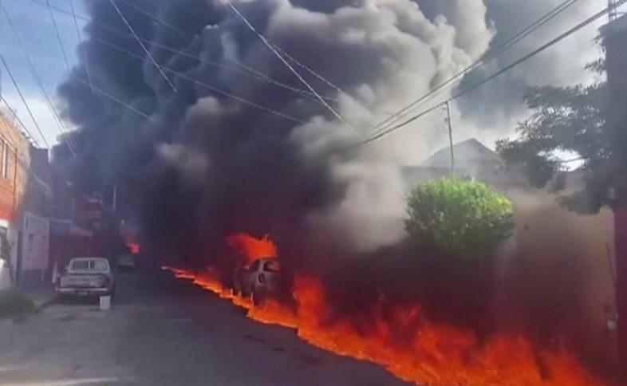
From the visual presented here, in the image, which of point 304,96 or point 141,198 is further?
point 141,198

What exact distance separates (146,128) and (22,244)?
22.1 ft

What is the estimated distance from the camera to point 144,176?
34969mm

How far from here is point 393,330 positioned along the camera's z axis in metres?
16.3

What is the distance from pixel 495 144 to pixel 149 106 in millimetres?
27090

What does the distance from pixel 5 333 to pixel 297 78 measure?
11.0 metres

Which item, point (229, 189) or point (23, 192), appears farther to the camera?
point (23, 192)

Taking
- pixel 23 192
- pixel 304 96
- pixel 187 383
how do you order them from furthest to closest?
pixel 23 192, pixel 304 96, pixel 187 383

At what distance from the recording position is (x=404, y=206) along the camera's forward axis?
1808 centimetres

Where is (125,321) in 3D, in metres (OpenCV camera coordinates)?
(-4.32, 2.96, 20.25)

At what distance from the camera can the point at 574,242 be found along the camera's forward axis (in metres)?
14.6

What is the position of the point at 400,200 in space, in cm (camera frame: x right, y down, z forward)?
(185, 16, 1883)

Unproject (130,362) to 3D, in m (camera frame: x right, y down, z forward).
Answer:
(-2.68, 2.49, 12.92)

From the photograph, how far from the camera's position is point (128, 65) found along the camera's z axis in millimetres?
40500

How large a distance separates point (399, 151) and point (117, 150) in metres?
21.3

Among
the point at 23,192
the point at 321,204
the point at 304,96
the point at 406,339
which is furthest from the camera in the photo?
the point at 23,192

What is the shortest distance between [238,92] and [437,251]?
13266 millimetres

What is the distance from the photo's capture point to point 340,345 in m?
15.6

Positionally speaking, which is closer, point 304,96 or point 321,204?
point 321,204

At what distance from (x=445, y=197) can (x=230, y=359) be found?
487 centimetres

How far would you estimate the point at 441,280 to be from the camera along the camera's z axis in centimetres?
1548

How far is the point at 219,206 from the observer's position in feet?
94.7

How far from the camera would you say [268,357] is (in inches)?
535
